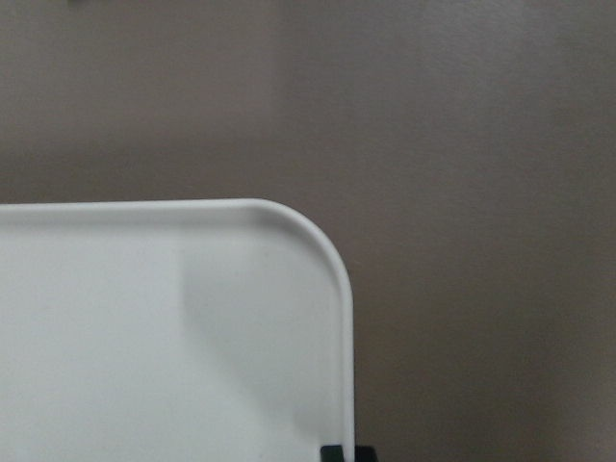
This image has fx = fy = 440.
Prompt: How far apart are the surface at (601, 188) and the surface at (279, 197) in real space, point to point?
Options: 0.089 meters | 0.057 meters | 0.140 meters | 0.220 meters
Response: 0.140 meters

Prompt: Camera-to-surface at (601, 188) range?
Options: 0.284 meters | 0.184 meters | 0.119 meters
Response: 0.184 meters

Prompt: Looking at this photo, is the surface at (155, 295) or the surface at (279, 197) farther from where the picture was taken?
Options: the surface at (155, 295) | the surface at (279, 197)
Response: the surface at (279, 197)

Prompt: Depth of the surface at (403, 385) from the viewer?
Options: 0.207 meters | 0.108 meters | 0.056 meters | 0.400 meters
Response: 0.207 meters

